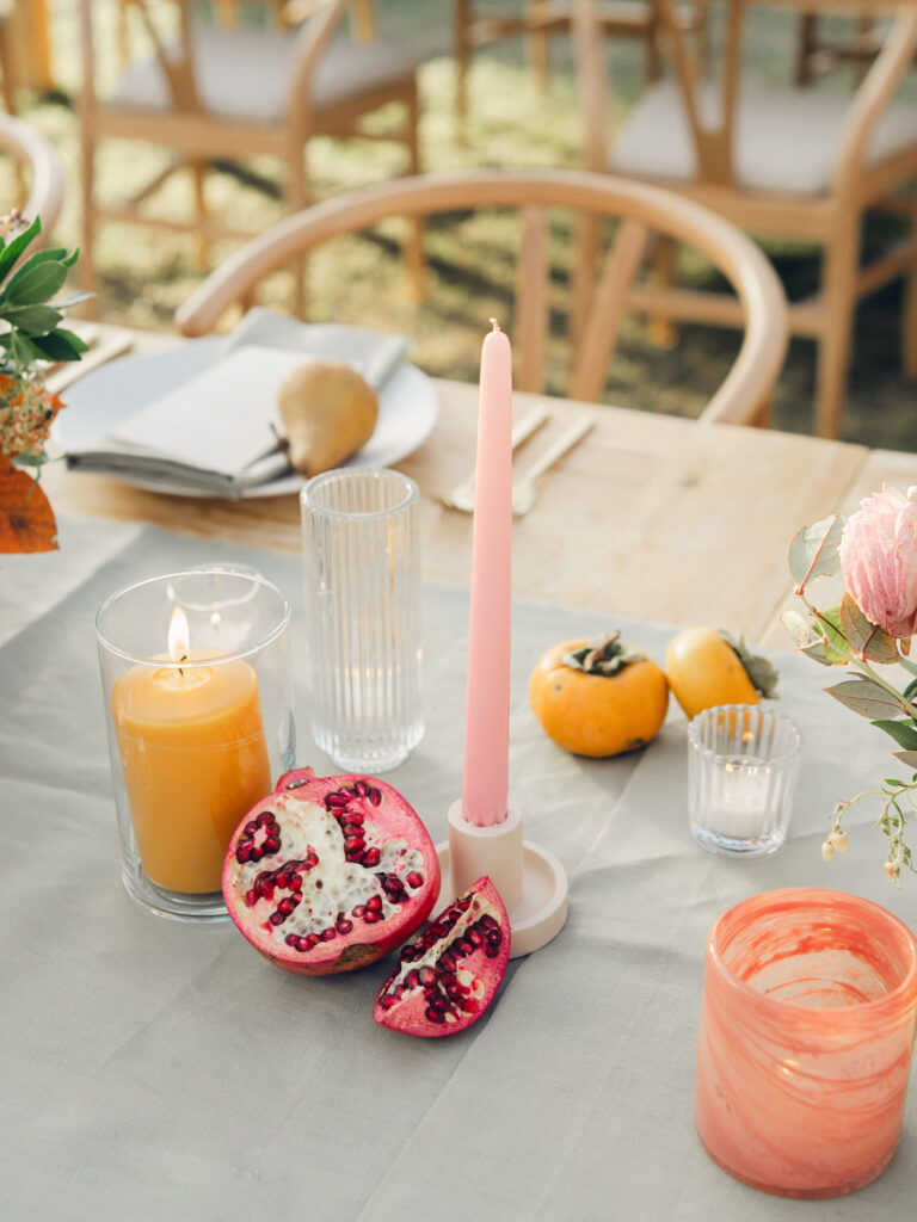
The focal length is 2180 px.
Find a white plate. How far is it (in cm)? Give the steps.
Position in the image: (194, 358)
Edges: (65, 399), (436, 420)
Apparent size = sqrt((436 - 65)^2 + (420 - 399)^2) = 372 px
True size ≈ 25.7 cm
Depth = focal length * true size / apparent size = 2180 * 25.7 / 372 = 150.6 cm
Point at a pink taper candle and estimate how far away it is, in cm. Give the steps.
Position in the image: (492, 594)
Edges: (485, 825), (496, 322)
Apparent size = sqrt((496 - 485)^2 + (825 - 322)^2) = 503 px
True size ≈ 22.5 cm
Depth = focal length * true size / apparent size = 2180 * 22.5 / 503 = 97.5 cm
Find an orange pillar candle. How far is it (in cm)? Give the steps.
Position in the image: (190, 759)
Edges: (183, 612), (188, 894)
Apparent size = sqrt((188 - 183)^2 + (894 - 612)^2) = 282 px
True size ≈ 13.5 cm
Depth = focal length * true size / apparent size = 2180 * 13.5 / 282 = 104.4 cm
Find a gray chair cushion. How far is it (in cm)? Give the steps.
Position in the image: (263, 73)
Edges: (116, 86), (414, 63)
Apparent size = sqrt((414 - 116)^2 + (86 - 63)^2) = 299 px
True size ≈ 43.0 cm
Depth = focal length * true size / apparent size = 2180 * 43.0 / 299 = 313.5 cm
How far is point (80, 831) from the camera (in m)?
1.127
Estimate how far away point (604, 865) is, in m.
1.101
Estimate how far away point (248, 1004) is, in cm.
102.0
